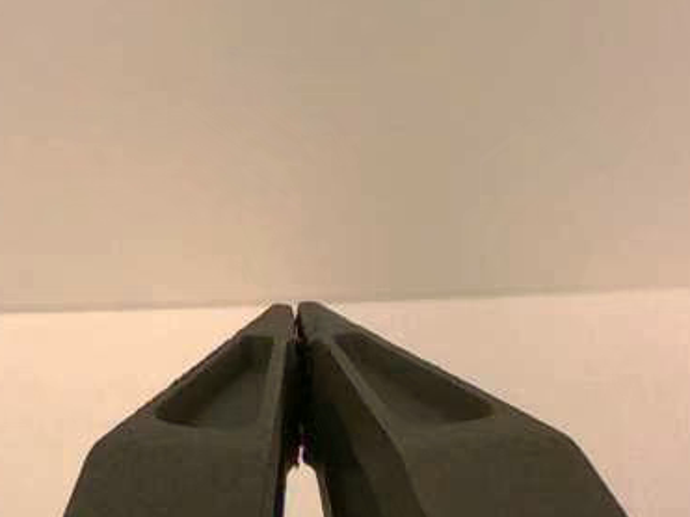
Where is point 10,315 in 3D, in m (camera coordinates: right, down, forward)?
(-0.315, 0.054, 0.718)

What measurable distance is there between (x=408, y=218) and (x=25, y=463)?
35.4 cm

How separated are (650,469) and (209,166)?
380 millimetres

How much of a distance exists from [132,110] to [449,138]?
244mm

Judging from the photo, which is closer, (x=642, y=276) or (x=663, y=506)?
(x=663, y=506)

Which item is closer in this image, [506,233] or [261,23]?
[261,23]

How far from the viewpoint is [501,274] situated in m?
0.685

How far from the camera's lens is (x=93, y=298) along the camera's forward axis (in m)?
0.710

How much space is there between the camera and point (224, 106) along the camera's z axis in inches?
23.32

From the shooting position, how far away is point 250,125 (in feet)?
1.973

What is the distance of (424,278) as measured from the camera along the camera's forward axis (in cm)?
68.9

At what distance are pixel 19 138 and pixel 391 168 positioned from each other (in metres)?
0.300

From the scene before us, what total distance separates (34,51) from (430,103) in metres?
0.300

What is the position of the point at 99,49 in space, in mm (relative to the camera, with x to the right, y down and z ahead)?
(-183, -156, 562)

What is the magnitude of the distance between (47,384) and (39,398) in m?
0.016

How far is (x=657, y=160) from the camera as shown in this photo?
62.3 cm

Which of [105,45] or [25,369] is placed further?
[25,369]

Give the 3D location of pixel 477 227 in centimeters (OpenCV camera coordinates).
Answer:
(10.4, -2.6, 65.8)

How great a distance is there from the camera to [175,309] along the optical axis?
2.331 feet

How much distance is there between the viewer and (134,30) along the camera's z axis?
0.554 m

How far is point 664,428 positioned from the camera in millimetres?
585
